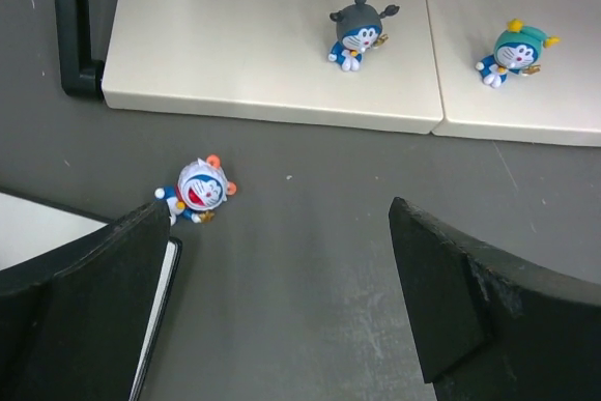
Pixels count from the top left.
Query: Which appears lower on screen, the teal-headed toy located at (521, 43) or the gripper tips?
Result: the gripper tips
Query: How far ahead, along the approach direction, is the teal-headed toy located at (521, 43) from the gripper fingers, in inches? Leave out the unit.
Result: 5.9
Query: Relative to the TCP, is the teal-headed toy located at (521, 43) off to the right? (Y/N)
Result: Y
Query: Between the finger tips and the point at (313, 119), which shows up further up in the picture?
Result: the point at (313, 119)
